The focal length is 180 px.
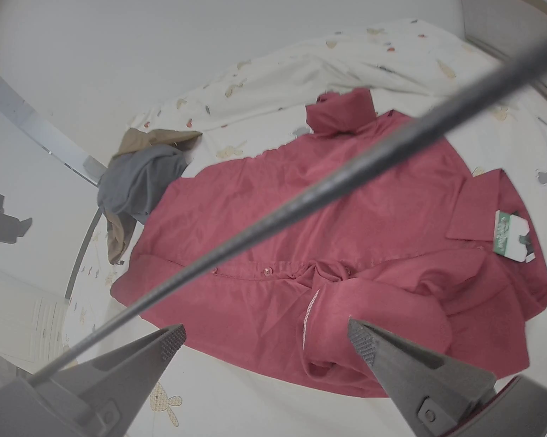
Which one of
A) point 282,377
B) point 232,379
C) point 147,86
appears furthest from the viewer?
point 147,86

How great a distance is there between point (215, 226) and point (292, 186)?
14.6 centimetres

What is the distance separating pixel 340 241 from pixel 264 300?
0.369 feet

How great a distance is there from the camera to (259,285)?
21.4 cm

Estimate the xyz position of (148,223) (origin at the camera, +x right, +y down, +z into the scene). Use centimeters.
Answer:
(-31.2, 0.7, 39.8)

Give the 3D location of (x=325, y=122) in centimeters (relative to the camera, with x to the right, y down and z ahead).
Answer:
(8.8, -16.4, 28.9)

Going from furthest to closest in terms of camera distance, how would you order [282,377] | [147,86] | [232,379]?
[147,86] > [232,379] > [282,377]

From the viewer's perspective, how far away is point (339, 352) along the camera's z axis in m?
0.105

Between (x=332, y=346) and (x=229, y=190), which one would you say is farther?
(x=229, y=190)

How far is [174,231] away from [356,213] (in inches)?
13.20

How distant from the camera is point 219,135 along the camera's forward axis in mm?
523

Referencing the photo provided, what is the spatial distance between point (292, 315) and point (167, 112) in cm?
103.8

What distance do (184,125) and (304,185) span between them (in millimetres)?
716

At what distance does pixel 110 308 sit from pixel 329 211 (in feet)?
1.848

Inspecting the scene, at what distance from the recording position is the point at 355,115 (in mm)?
262

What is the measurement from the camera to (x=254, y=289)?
0.699 feet

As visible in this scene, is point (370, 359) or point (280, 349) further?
point (280, 349)

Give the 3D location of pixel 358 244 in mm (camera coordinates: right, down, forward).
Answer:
(97, 28, 195)

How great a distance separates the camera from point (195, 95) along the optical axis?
708 millimetres

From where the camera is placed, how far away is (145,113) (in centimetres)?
92.7

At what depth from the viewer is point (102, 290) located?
0.397m

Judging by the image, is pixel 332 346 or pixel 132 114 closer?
pixel 332 346

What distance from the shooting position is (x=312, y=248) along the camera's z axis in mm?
216
